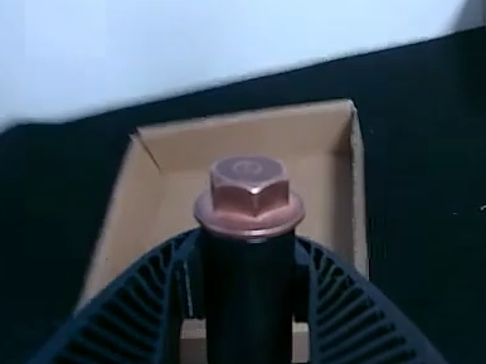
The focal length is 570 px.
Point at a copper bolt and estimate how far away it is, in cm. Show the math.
Pixel: (248, 202)
Edge pixels: (249, 156), (249, 238)
Size in the image = 238 − 156 = 82 px
Actual size ≈ 1.7 cm
Distance = focal length × actual size / size in the image = 570 × 1.7 / 82 = 11.8 cm
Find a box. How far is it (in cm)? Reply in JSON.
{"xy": [315, 137], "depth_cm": 38.0}
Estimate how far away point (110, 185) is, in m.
0.430
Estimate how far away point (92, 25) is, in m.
0.435
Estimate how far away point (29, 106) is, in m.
0.497
